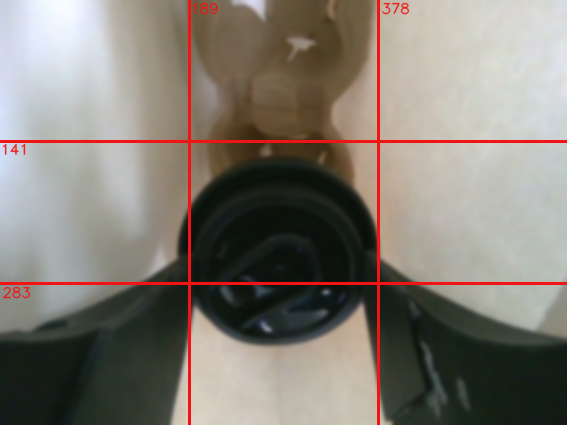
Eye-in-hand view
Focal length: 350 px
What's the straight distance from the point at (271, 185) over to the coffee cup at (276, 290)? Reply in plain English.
Close to 4.5 centimetres.

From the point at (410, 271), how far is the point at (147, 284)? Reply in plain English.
Roughly 18.0 centimetres.

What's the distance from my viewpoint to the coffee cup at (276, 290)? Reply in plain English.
Its depth is about 14.8 centimetres.

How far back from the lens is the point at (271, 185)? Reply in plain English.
Depth: 13.8 centimetres.

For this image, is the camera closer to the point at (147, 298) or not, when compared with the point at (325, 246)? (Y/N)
Y

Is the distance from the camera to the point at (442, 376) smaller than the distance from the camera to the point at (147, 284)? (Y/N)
Y

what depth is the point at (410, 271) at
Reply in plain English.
Roughly 23.3 centimetres.

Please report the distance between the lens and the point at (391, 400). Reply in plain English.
10.8 centimetres.

